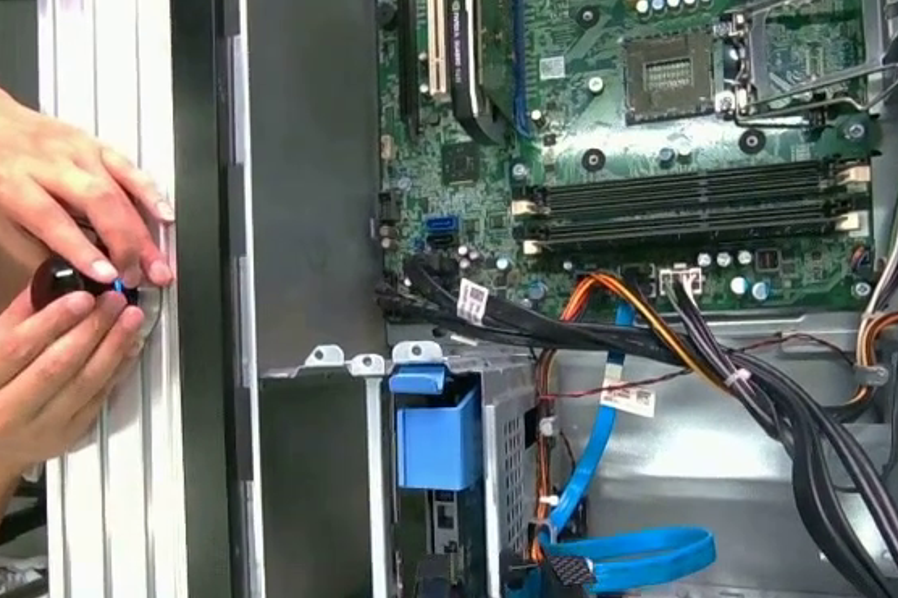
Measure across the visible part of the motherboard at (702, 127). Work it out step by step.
Actual span ≈ 25.1 cm
Edge pixels: (381, 127), (877, 127)
Span in the image = 877 - 381 = 496 px
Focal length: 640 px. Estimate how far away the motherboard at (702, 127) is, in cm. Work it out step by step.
Depth = focal length · actual span / span in the image = 640 · 25.1 / 496 = 32.4 cm
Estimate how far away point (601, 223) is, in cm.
32.1
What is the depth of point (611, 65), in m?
0.33
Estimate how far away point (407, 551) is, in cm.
21.6
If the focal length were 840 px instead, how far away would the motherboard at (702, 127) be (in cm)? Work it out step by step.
Depth = focal length · actual span / span in the image = 840 · 25.1 / 496 = 42.5 cm
